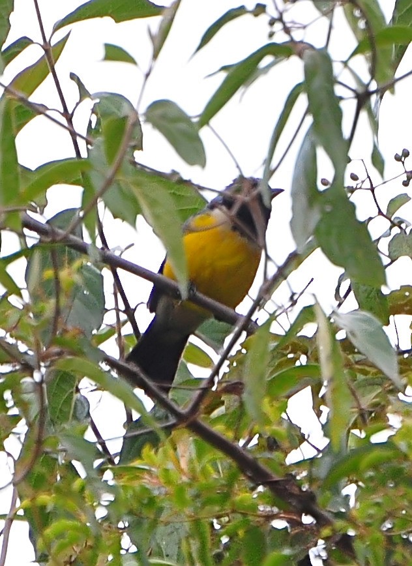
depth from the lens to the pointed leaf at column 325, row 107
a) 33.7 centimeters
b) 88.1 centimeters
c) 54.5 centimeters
b
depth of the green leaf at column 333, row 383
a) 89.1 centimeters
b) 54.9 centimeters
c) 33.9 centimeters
a
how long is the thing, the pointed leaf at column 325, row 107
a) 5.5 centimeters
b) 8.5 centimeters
b
